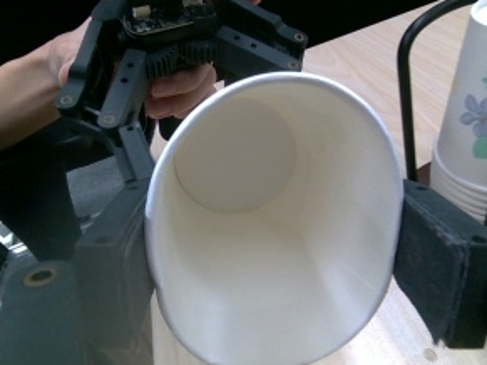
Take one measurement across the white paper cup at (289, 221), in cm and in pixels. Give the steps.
Physical size ≈ 5.9 cm
Endpoints: (146, 221), (399, 221)
Apparent size = 399 − 146 = 253 px
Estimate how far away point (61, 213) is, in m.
0.43
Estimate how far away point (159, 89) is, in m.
0.21
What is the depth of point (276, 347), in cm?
9.0
